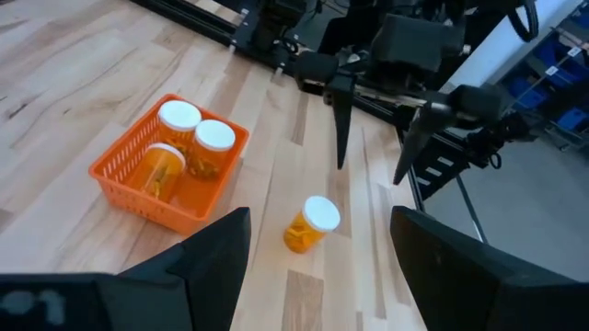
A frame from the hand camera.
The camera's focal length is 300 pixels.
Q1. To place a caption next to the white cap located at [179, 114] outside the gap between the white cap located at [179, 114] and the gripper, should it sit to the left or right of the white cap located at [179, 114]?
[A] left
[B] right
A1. A

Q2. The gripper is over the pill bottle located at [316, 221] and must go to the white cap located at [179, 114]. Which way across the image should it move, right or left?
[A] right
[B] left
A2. B

